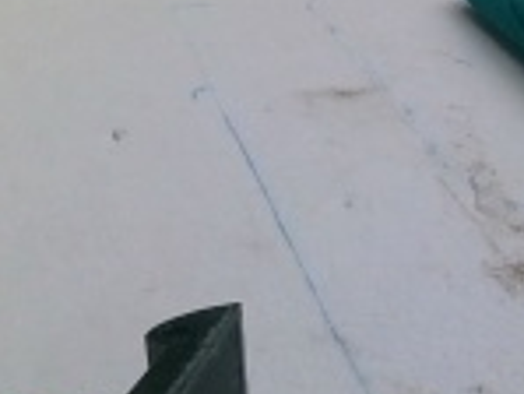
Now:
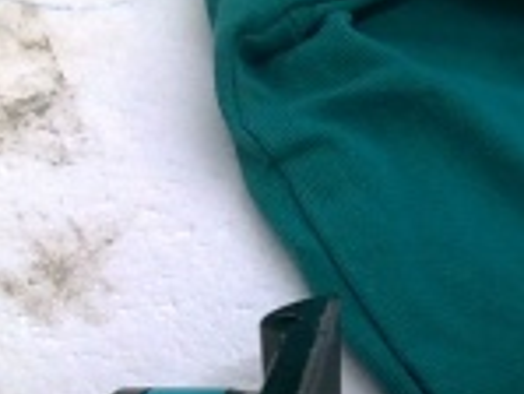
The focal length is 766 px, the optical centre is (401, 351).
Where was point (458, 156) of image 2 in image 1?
out of view
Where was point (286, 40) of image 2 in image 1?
out of view
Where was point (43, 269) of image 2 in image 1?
out of view
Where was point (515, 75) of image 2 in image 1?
out of view
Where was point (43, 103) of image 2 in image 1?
out of view
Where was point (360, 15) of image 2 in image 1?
out of view
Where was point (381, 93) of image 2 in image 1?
out of view
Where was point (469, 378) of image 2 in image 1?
out of view
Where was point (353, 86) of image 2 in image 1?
out of view
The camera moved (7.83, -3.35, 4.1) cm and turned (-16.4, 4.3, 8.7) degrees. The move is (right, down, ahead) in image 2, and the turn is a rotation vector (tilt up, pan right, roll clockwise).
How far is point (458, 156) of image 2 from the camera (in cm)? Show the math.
In image 1: out of view, so can't triangulate
Depth by eye ≈ 12.7 cm
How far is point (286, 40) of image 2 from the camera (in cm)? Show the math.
In image 1: out of view, so can't triangulate
Depth by eye ≈ 13.3 cm
